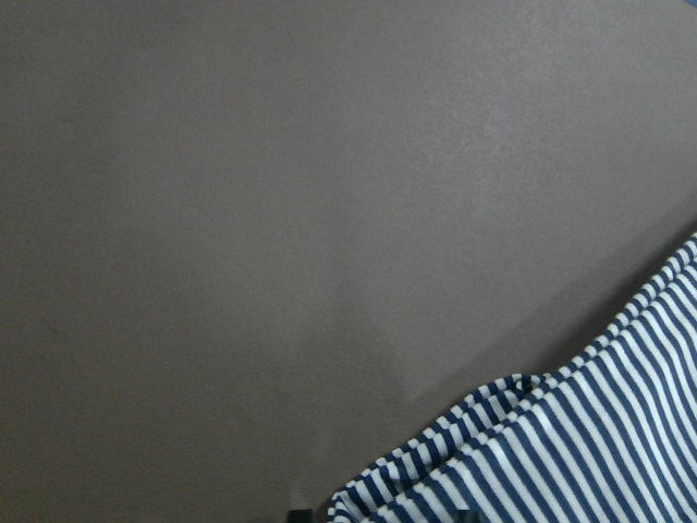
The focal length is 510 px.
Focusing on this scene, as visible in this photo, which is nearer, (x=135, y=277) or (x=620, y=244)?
(x=135, y=277)

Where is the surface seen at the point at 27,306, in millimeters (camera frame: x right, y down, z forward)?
(-97, 13, 153)

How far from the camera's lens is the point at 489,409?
0.176 m

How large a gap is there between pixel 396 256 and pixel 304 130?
0.183ft

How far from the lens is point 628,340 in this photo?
7.02 inches

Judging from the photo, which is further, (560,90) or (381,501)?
(560,90)

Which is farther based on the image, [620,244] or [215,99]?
[620,244]

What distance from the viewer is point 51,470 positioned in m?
0.149

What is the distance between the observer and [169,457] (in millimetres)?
156

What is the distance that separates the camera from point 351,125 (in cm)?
18.5

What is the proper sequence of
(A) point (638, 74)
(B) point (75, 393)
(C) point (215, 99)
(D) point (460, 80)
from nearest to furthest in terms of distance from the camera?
(B) point (75, 393) < (C) point (215, 99) < (D) point (460, 80) < (A) point (638, 74)

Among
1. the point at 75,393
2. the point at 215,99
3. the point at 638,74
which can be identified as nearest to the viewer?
the point at 75,393

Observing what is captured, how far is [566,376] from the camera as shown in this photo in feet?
0.562

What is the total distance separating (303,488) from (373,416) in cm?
3.2

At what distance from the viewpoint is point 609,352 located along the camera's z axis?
17.5 cm

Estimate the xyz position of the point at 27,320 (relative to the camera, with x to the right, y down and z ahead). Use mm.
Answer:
(-97, 17, 152)

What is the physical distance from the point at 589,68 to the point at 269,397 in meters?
0.186

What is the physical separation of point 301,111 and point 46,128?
0.270ft

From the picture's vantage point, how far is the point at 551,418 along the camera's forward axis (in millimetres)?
166

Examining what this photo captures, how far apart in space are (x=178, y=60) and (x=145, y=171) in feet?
0.134

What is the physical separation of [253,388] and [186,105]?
9.7cm

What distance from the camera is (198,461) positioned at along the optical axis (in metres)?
0.158

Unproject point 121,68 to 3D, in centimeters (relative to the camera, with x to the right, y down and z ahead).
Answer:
(-7.6, -6.5, 16.8)
